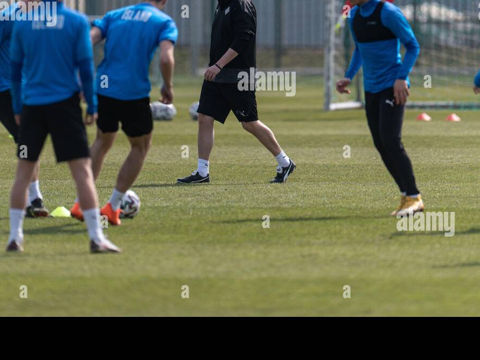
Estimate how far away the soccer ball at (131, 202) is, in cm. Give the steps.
Opposite edges: (130, 190), (130, 218)
Physical size ≈ 21.6 cm
Size in the image = 218 - 190 = 28 px
Focal length ≈ 2170 px
Depth = focal length · physical size / size in the image = 2170 · 21.6 / 28 = 1674.0 cm
